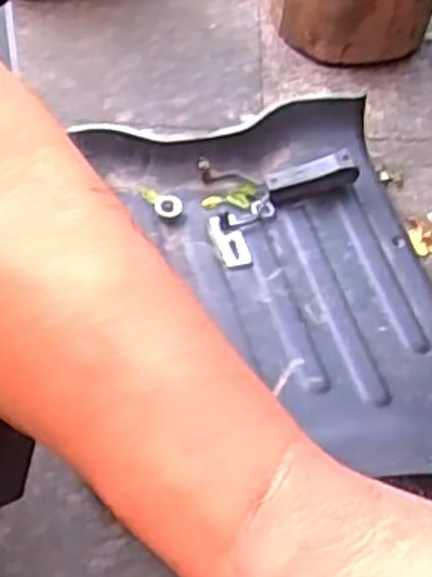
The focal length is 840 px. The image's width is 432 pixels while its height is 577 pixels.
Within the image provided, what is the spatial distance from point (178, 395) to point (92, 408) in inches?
0.89

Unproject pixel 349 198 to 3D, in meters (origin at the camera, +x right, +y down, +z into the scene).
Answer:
(0.140, -0.095, 0.908)

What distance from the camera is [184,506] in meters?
0.210

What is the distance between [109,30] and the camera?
1.093 meters

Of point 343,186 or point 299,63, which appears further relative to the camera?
point 299,63

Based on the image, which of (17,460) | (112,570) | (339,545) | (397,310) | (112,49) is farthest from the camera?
(112,49)

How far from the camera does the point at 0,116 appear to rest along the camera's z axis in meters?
0.244

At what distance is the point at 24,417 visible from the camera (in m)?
0.230

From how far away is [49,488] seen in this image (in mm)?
709

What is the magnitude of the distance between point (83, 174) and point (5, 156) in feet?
0.079

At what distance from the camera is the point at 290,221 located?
884mm

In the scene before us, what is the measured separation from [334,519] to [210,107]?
34.15 inches

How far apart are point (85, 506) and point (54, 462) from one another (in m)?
0.050

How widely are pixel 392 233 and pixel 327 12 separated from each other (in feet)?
1.054

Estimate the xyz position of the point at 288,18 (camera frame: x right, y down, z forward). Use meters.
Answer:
(0.091, -0.346, 1.096)

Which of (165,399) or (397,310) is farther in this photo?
(397,310)

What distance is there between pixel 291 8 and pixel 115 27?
22.8 centimetres

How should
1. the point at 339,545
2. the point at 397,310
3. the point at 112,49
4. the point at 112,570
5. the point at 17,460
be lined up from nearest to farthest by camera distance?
the point at 339,545 < the point at 17,460 < the point at 112,570 < the point at 397,310 < the point at 112,49

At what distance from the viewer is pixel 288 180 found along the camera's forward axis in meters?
0.890

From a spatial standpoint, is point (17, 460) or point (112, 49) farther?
point (112, 49)

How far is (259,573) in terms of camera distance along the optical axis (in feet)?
0.679

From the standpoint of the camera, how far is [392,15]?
3.404ft

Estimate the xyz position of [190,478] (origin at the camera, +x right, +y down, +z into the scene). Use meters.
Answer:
(-0.006, 0.048, 0.210)
